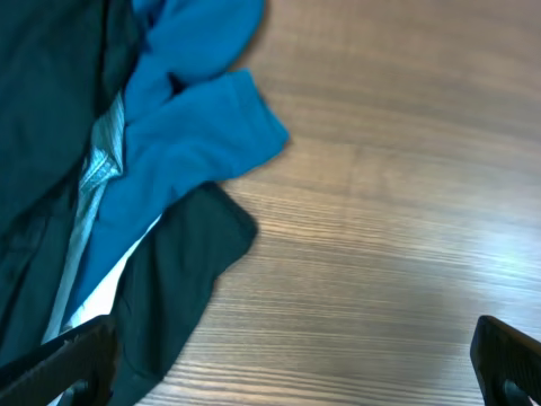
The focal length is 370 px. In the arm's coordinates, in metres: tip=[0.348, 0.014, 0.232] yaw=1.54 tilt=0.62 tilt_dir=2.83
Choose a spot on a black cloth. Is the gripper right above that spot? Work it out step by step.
Black cloth: at (201, 237)
Going straight down, the gripper lands at: (244, 275)
Gap right in the image ≈ -0.038 m
Gap up in the image ≈ 0.034 m
Image right, in the arm's axes = (cos(yaw), sin(yaw)) = (cos(1.54), sin(1.54)) = (0.031, 1.000)
Image up, in the arm's axes = (-sin(yaw), cos(yaw)) = (-1.000, 0.031)
Move = gap right × image right + gap up × image up = -0.038 × (0.031, 1.000) + 0.034 × (-1.000, 0.031) = (-0.035, -0.037) m
Goal = tip + move = (0.348, 0.014) + (-0.035, -0.037) = (0.313, -0.023) m
Distance to move = √((-0.035)² + (-0.037)²) = 0.051 m
Lined up (within 0.02 m)? 0.051 ≥ 0.02, so no
